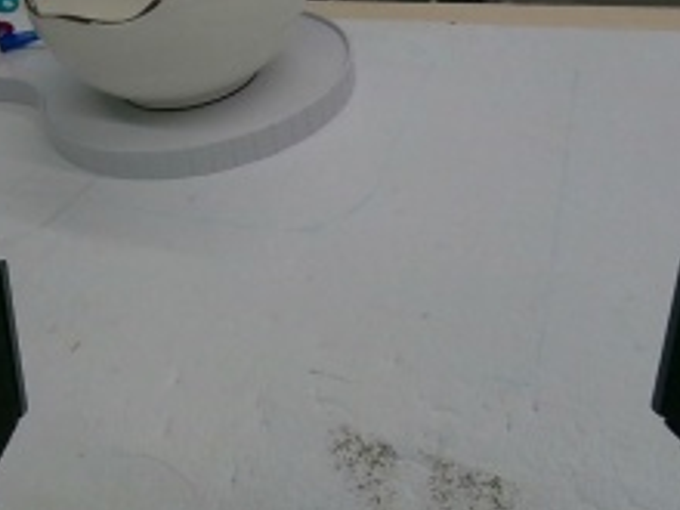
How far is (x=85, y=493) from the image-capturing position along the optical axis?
0.599ft

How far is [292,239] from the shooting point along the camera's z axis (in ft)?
0.856

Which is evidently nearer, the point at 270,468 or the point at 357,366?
the point at 270,468

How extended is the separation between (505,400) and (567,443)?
0.066 ft

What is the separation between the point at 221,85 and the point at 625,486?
0.740 ft

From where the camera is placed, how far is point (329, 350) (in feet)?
0.714

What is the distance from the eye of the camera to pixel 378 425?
0.642ft

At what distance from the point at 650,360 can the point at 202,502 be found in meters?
0.136

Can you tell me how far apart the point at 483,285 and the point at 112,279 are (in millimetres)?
136

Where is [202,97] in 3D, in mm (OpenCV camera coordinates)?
(-64, -73, 309)

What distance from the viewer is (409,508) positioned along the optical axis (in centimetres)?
17.6

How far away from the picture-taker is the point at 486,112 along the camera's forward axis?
32.0cm

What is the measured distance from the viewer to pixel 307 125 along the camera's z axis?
0.314 m

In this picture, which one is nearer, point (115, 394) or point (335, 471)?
point (335, 471)

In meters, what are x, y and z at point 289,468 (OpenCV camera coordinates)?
(-0.014, 0.059, 0.186)

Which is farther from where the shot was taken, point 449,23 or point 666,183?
point 449,23

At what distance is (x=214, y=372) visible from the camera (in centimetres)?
21.3
